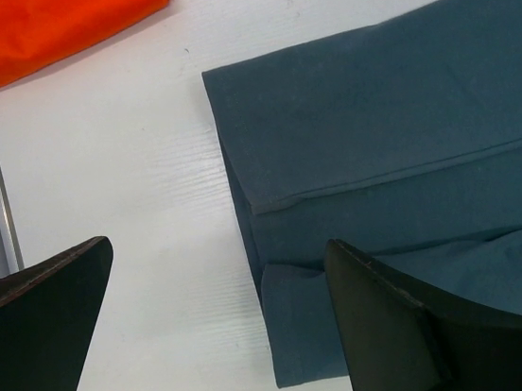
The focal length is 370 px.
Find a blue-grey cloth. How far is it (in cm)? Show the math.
Pixel: (384, 136)
Edge pixels: (368, 27), (428, 246)
Span in pixels = √((428 − 368)² + (246 − 27)²) = 227 px
True span ≈ 16.7 cm
Distance from the camera = focal length × true span / span in pixels = 370 × 16.7 / 227 = 27.2 cm
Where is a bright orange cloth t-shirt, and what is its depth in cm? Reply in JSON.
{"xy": [2, 23], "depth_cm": 29.8}
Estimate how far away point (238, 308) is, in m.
0.301
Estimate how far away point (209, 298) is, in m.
0.305
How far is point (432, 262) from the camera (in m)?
0.264
